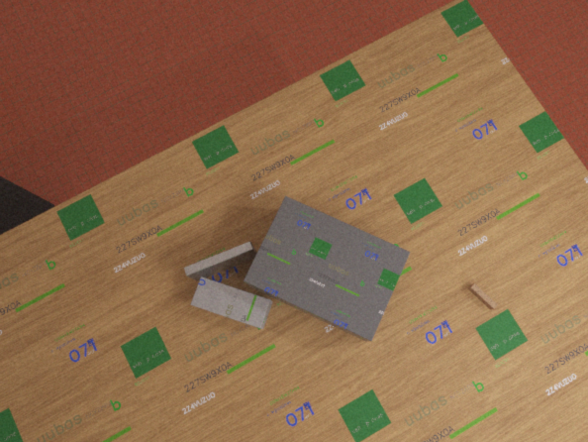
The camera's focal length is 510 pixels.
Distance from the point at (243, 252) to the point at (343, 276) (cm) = 16.7
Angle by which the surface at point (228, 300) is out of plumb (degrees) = 90
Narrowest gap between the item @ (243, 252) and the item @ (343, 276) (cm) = 1.2
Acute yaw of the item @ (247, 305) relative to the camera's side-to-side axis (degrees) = 19
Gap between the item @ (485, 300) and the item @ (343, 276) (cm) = 12.3
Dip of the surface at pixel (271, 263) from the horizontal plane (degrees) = 0
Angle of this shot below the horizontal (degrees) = 76
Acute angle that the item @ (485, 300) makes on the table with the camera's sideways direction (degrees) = 45
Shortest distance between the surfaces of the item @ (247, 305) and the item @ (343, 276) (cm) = 0.6
